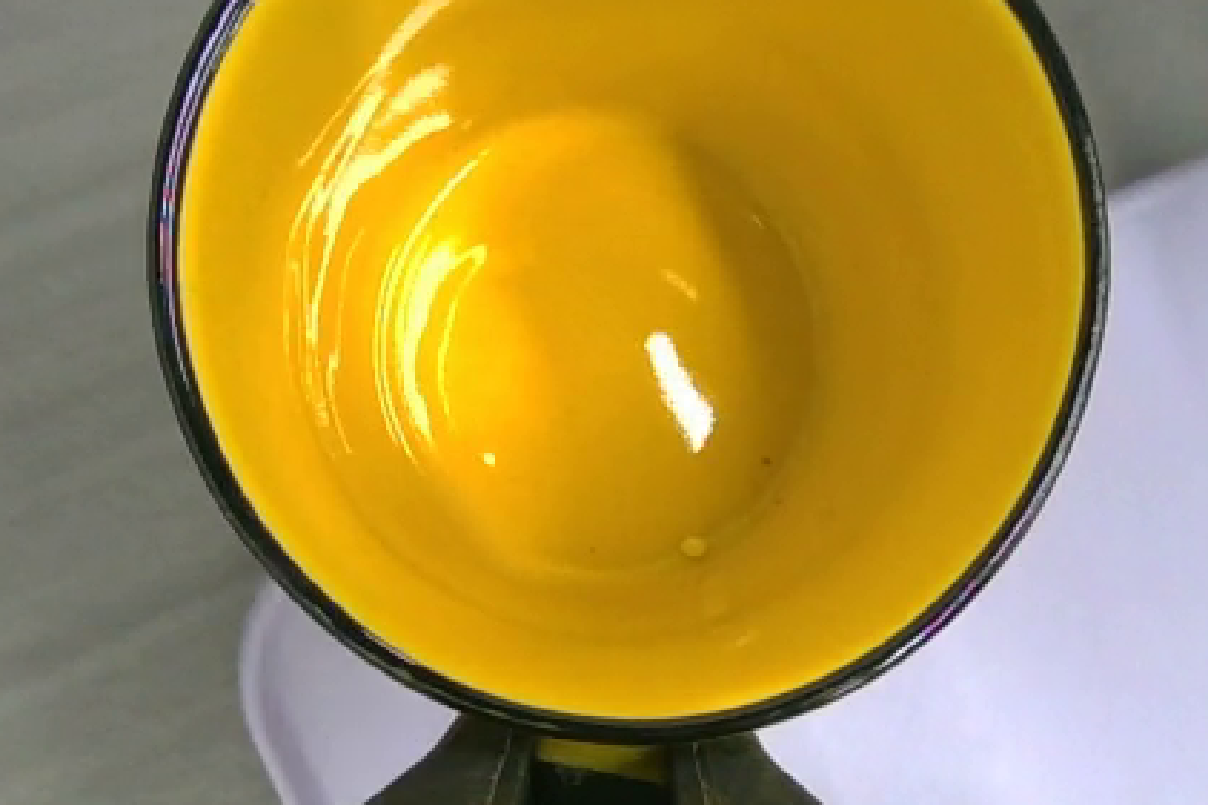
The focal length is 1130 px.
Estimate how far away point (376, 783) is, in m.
0.243
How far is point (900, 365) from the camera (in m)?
0.125
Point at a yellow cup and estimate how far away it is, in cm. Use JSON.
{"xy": [631, 233], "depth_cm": 13.1}
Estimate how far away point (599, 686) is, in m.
0.111
